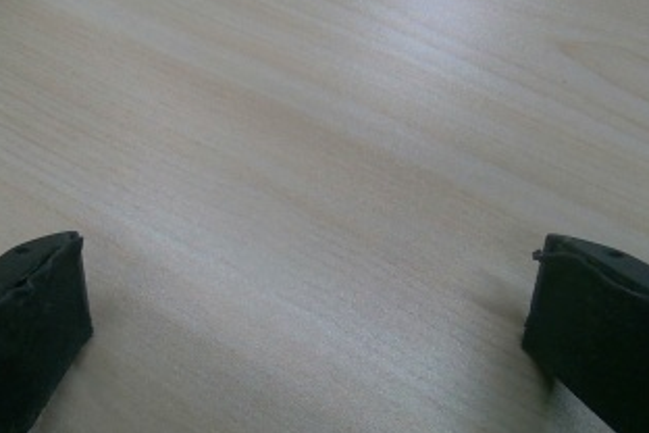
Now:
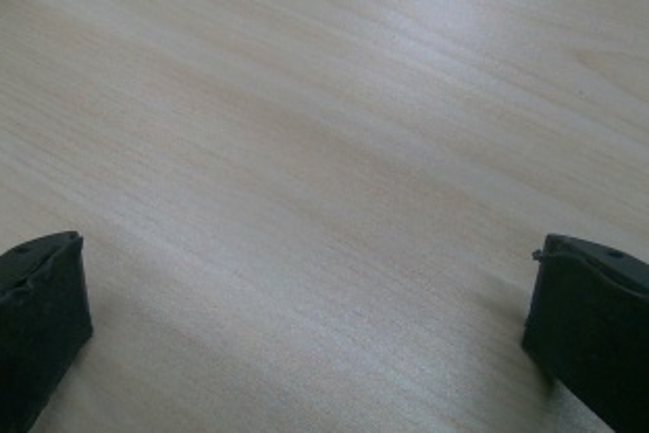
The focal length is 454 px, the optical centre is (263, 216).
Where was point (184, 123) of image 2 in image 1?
[171, 115]
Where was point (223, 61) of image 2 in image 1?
[211, 53]
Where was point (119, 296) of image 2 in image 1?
[106, 283]
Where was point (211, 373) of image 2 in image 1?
[196, 358]
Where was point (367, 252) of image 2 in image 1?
[351, 239]
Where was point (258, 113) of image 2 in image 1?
[245, 104]
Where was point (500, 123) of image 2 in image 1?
[484, 113]
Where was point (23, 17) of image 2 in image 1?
[13, 11]
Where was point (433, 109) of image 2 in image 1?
[418, 99]
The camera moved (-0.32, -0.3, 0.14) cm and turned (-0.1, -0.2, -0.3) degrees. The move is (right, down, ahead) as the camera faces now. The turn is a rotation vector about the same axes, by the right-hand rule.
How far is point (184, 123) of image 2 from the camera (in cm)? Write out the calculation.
Match in image 1: (171, 115)
Lens distortion: small
With the camera's turn undone = (171, 115) rotated by (0.1, 0.2, 0.3) degrees = (173, 114)
Shift in x = 173 - 184 = -11 px
Pixels from centre = 173 - 263 = -90 px
Depth = (focal length · move right - pixels from centre · move ahead) / shift = (454 · (-0.32) - (-90) · 0.14) / (-11) = (-145.28 - (-12.6)) / (-11) = -132.68 / (-11) = 12.1 cm
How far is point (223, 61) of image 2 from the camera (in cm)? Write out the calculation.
Match in image 1: (211, 53)
Lens distortion: small
With the camera's turn undone = (211, 53) rotated by (0.1, 0.2, 0.3) degrees = (213, 52)
Shift in x = 213 - 223 = -10 px
Pixels from centre = 213 - 263 = -50 px
Depth = (focal length · move right - pixels from centre · move ahead) / shift = (454 · (-0.32) - (-50) · 0.14) / (-10) = (-145.28 - (-7)) / (-10) = -138.28 / (-10) = 13.8 cm
